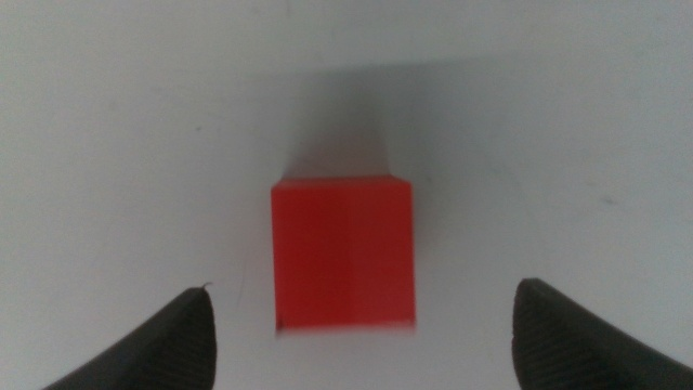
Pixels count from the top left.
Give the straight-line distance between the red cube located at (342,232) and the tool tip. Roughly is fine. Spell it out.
Forty-seven millimetres
